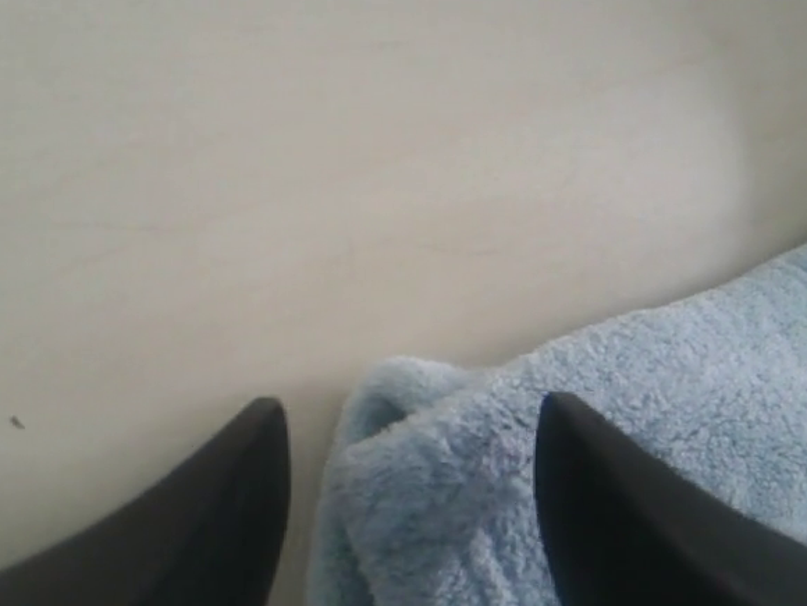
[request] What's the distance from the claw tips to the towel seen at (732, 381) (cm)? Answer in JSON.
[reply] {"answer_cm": 7.5}
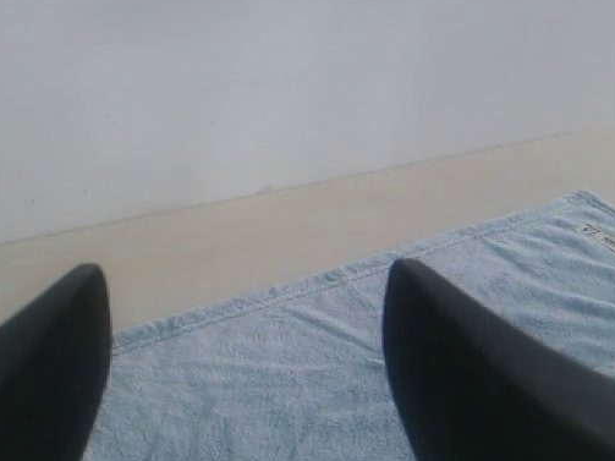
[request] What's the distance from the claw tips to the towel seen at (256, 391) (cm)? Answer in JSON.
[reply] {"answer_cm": 39.5}
